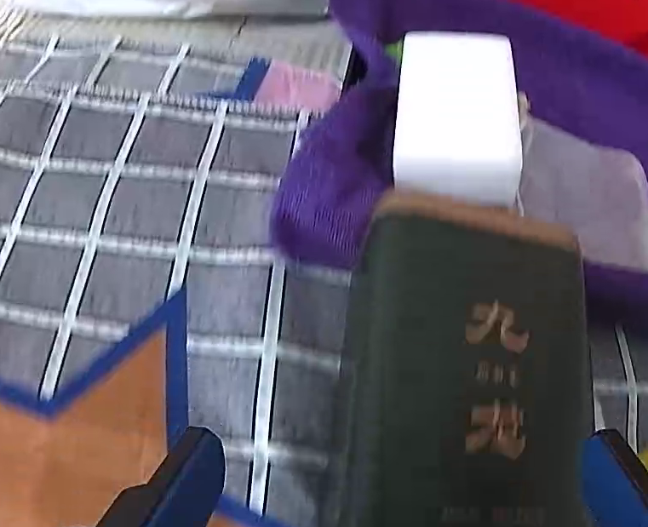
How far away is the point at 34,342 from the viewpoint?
0.19 m

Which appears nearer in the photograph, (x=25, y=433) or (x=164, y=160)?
(x=25, y=433)

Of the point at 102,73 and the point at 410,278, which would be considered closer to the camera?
the point at 410,278

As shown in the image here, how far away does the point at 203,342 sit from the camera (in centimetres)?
20.0

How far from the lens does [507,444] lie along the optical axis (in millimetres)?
134

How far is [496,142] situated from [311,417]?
0.13 meters

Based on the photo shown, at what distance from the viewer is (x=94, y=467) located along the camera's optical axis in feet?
0.55

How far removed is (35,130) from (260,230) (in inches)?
5.34

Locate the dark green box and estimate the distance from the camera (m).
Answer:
(467, 386), 0.142 m

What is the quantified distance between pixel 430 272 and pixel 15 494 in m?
0.17

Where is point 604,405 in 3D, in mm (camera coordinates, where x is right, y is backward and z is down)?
(126, -209, 65)

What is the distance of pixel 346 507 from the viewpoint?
0.13 meters

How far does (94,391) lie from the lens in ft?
0.60

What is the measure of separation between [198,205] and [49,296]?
77 millimetres

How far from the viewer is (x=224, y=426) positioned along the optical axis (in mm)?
185

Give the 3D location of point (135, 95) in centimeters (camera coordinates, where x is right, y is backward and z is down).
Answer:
(-10.1, -25.5, -8.8)

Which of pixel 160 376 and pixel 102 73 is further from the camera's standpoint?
pixel 102 73

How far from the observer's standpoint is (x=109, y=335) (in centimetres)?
19.6

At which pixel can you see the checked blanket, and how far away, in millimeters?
(29, 215), 216 millimeters
